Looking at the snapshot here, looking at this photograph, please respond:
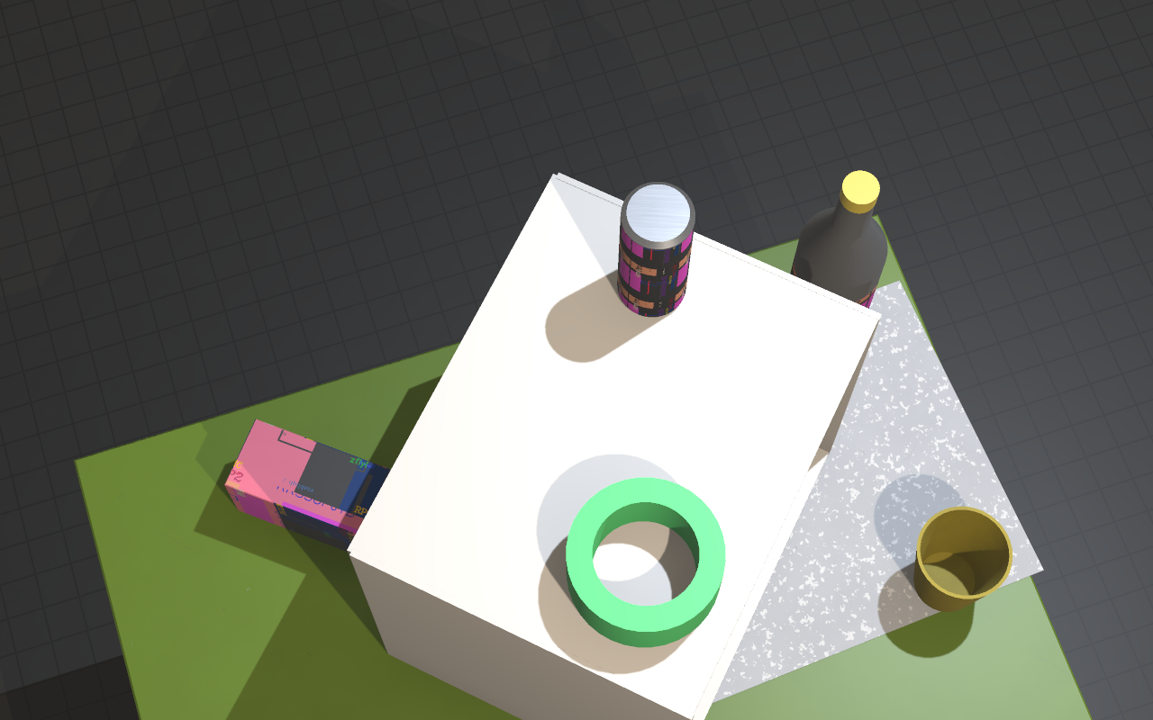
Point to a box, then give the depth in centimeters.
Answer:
[304,484], 174.2 centimeters

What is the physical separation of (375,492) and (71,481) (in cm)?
85.0

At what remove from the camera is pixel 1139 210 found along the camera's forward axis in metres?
2.596

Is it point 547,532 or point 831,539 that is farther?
point 831,539

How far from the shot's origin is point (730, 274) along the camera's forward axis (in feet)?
5.068

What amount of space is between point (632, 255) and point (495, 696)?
0.463m

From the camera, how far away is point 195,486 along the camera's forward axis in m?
1.823

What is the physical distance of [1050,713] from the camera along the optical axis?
5.738 ft

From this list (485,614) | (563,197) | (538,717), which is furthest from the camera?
(538,717)

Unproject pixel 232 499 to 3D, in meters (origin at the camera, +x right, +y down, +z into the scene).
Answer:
(-0.306, 0.125, 1.784)

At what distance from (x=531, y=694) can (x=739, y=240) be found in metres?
1.078

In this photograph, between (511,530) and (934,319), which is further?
(934,319)

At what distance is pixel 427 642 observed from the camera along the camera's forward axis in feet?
5.340

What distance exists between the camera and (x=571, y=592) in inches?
56.56

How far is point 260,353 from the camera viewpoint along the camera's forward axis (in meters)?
2.524

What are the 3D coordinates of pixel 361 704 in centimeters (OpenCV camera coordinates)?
(-18.8, 30.1, 175.2)

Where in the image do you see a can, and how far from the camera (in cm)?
[655, 248], 141.0 cm

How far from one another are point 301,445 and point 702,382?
1.373ft

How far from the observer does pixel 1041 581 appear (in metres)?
2.418
